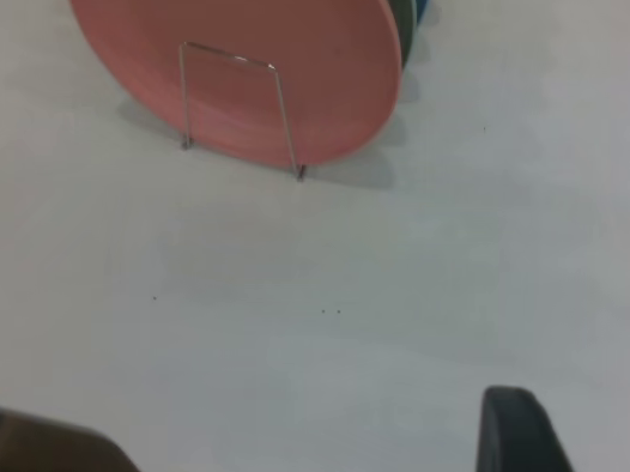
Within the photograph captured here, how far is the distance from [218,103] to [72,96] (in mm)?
117

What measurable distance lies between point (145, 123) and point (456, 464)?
1.013 ft

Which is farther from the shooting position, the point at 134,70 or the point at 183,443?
the point at 134,70

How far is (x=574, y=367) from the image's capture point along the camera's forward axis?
1.426 ft

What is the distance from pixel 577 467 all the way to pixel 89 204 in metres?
0.343

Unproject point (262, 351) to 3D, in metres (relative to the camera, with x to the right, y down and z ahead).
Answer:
(-0.031, 0.070, 0.438)

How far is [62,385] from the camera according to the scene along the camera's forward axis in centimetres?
42.8

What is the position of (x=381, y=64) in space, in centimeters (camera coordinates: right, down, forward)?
(3.6, -9.4, 40.4)

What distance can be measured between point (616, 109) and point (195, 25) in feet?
0.987

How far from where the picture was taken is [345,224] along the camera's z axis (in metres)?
0.480

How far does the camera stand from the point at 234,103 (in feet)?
1.601

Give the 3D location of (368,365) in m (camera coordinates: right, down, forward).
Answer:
(0.032, 0.078, 0.434)

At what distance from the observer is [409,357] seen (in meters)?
0.437

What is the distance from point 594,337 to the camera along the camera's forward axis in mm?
444

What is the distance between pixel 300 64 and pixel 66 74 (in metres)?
0.202

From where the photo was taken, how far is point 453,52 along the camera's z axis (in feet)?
1.814

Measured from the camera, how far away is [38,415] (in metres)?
0.420

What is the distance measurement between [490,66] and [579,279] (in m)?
0.179

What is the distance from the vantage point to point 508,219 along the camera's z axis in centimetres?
48.3

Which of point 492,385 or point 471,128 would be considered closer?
point 492,385

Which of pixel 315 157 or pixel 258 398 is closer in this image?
pixel 258 398
